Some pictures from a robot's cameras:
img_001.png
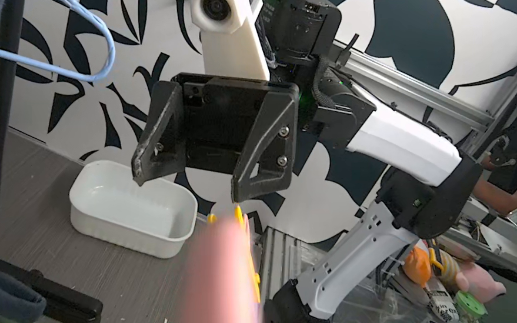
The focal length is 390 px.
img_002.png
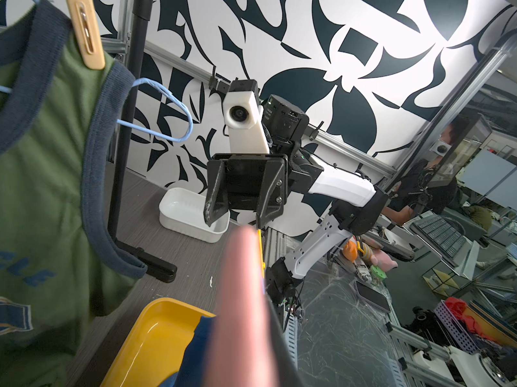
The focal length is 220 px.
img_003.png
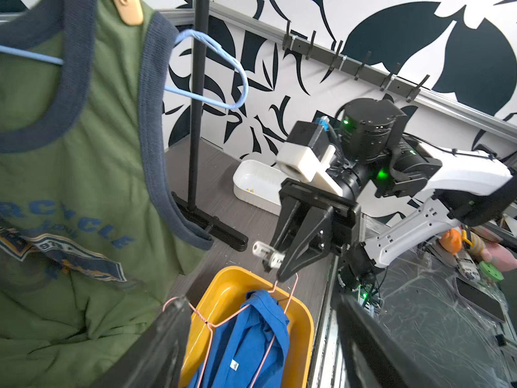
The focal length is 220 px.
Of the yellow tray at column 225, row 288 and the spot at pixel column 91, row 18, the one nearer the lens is the spot at pixel column 91, row 18.
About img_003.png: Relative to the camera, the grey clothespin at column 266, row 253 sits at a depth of 23.3 cm.
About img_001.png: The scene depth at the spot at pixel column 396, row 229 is 57.5 cm.
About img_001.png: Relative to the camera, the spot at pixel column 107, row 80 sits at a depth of 84.2 cm.
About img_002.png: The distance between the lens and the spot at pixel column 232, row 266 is 8.7 cm.
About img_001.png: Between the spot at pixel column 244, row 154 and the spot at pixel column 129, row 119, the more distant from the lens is the spot at pixel column 129, row 119.
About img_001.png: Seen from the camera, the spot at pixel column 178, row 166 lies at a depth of 30.3 cm.
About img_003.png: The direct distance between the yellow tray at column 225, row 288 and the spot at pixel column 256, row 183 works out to 40.9 cm.
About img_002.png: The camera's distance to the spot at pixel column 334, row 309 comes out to 79.5 cm.
